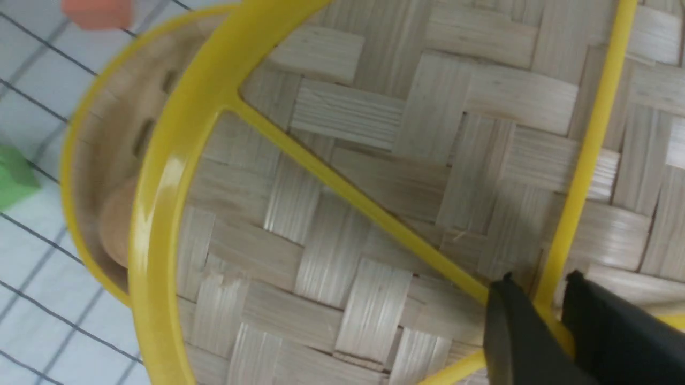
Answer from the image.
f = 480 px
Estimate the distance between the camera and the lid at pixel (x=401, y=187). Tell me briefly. 0.136m from the camera.
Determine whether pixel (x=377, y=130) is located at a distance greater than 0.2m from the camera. No.
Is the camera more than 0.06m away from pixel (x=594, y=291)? Yes.
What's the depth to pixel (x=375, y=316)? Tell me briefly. Roughly 0.140m.
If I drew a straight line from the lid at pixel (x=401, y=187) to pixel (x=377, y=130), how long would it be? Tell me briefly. About 0.017m apart.
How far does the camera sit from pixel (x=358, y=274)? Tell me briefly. The depth is 0.140m.
